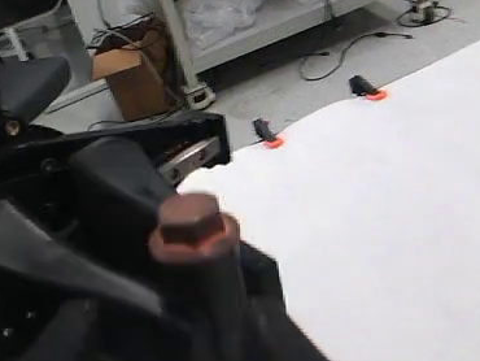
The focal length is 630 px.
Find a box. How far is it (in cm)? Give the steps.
Position in the image: (135, 79)
Edges: (92, 73), (166, 70)
Apparent size = sqrt((166 - 92)**2 + (73 - 70)**2) = 74 px
True size ~ 34.3 cm
Depth = focal length * true size / apparent size = 630 * 34.3 / 74 = 292.0 cm
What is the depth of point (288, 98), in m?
2.575
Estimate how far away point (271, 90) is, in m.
2.688
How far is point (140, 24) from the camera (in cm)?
288.8
